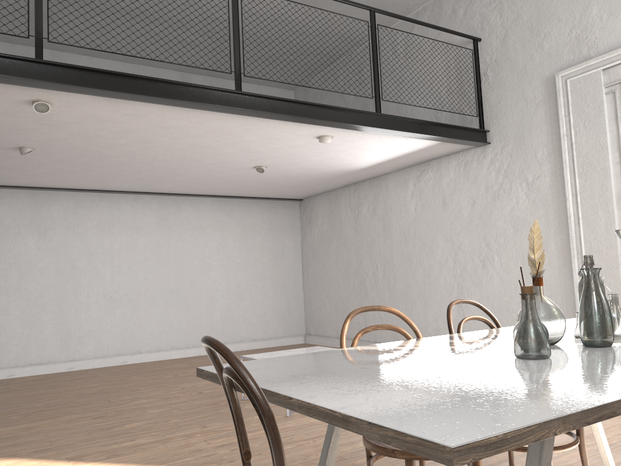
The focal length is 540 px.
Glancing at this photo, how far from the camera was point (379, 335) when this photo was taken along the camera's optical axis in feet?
24.7

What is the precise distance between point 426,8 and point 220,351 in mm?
6603

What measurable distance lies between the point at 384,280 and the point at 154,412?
383 cm

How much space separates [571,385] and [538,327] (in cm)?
40

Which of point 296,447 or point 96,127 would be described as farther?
point 96,127

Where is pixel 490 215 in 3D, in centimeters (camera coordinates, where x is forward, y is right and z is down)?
(592, 198, -25)

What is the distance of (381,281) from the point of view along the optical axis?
751cm

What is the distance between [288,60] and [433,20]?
247 cm

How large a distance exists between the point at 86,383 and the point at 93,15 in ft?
14.6

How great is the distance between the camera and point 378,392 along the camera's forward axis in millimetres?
1213

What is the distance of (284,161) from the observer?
634cm

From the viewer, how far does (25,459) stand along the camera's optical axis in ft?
11.2

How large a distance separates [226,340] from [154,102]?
5135 millimetres

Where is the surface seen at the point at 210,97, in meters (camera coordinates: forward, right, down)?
(4.24, -0.79, -1.10)

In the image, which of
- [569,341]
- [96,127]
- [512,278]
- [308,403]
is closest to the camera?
[308,403]

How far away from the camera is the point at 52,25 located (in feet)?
22.5

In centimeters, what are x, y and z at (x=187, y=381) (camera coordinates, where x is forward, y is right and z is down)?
(596, -137, 160)

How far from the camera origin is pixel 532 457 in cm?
116

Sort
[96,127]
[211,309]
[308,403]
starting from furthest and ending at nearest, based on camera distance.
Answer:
[211,309]
[96,127]
[308,403]

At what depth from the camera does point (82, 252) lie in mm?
7477

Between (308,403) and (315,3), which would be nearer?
(308,403)

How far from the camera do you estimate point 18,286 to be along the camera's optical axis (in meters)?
7.03

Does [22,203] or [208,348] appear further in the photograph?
[22,203]
